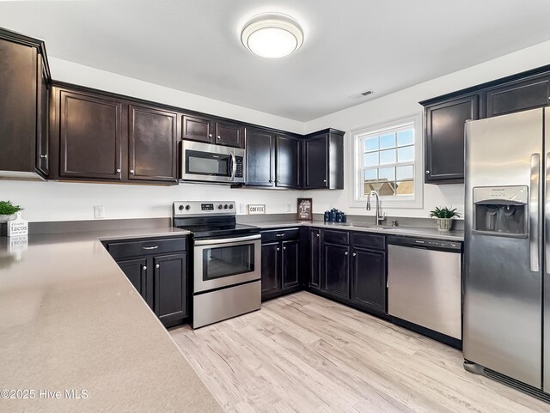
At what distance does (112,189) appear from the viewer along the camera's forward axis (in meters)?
2.75

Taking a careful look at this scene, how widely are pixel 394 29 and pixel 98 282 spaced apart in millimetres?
2529

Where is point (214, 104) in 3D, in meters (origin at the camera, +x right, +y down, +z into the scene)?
(-0.80, -1.35, 3.51)

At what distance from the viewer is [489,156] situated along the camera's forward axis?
1.91 meters

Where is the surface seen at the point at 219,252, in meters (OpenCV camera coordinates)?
(-0.58, 0.49, 2.78)

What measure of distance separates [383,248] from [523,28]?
210 cm

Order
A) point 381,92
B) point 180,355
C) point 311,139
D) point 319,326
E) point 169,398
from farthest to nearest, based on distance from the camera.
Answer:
point 311,139
point 381,92
point 319,326
point 180,355
point 169,398

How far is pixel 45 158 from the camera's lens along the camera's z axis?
6.90ft

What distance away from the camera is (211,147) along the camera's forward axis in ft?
9.90

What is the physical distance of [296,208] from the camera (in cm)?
441

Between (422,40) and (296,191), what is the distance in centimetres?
260

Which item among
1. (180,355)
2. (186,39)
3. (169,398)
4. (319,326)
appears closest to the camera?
(169,398)

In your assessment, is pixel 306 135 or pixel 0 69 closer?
pixel 0 69

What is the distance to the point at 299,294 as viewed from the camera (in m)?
3.54

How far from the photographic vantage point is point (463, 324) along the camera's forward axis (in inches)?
79.9

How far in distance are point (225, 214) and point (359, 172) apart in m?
1.95

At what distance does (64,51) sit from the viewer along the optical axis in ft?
7.78

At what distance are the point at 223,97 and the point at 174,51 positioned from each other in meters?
1.10

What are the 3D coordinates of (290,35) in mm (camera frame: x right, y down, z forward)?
(114, -1300, 2021)

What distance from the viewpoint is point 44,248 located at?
5.32 feet

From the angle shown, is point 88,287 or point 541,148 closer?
point 88,287

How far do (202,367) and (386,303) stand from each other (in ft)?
6.05

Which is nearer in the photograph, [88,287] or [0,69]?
[88,287]
